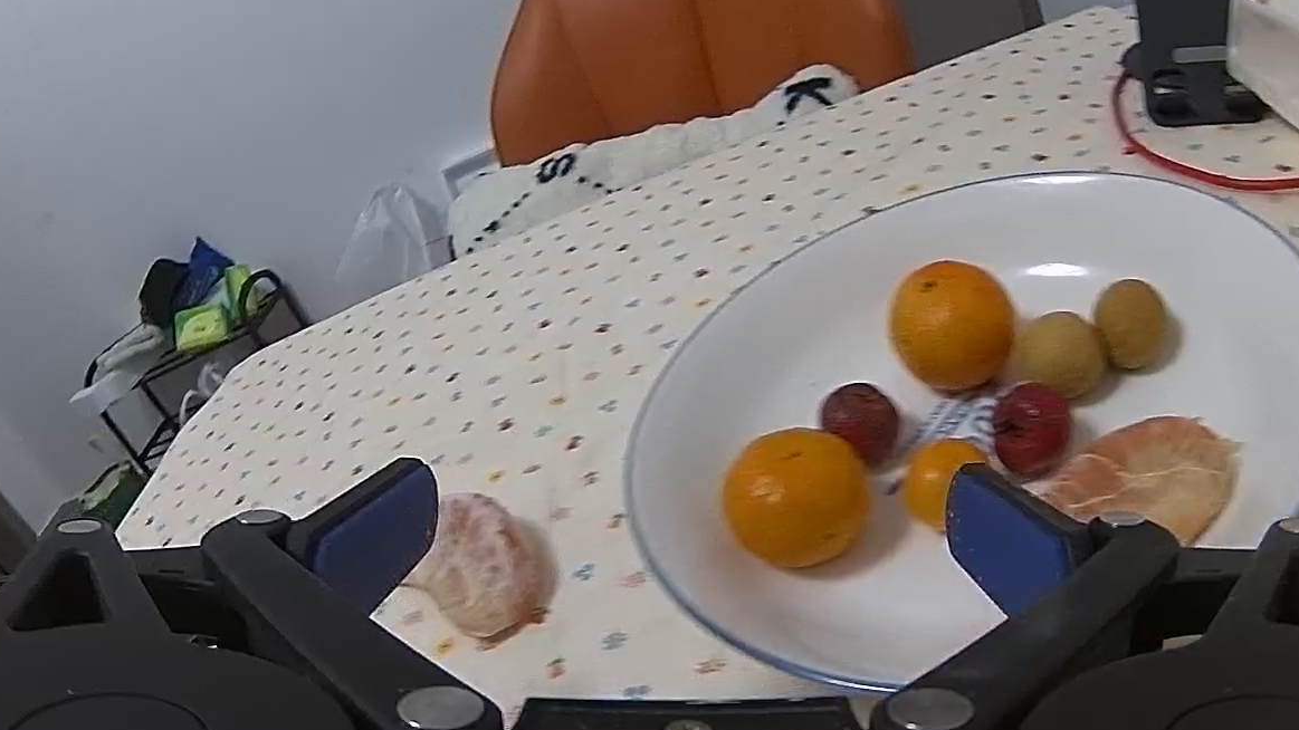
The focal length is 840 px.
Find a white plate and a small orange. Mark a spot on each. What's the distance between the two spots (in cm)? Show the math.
White plate: pixel (1255, 366), depth ≈ 19.3 cm
Small orange: pixel (796, 487), depth ≈ 21.2 cm
Gap in the image plane ≈ 13.4 cm
Depth gap = 21.2 - 19.3 = 1.9 cm
Total distance = √(gap in the image plane² + depth gap²) = √(13.4² + 1.9²) = 13.5 cm
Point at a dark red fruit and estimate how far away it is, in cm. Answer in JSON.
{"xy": [1032, 421], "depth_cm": 21.0}
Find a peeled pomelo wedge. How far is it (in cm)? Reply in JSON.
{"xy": [1168, 467], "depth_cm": 17.8}
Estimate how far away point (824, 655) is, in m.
0.172
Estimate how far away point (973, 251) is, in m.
0.294
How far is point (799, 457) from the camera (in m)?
0.217
